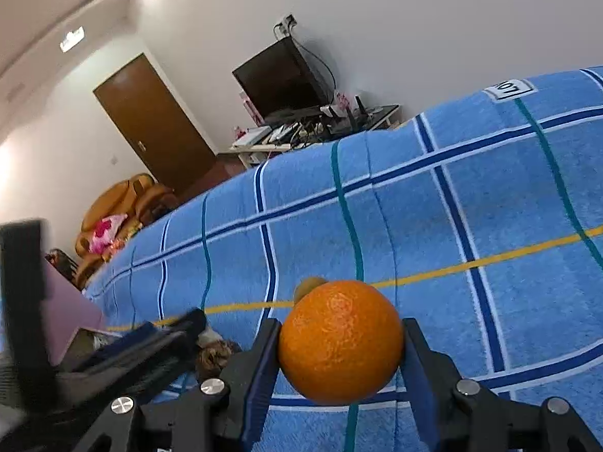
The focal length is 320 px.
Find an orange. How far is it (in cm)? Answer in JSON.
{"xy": [340, 337], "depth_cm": 9.3}
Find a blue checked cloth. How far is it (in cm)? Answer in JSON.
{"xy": [454, 187], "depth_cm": 19.8}
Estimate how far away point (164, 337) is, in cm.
13.8
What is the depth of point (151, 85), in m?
3.402
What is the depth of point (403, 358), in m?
0.102
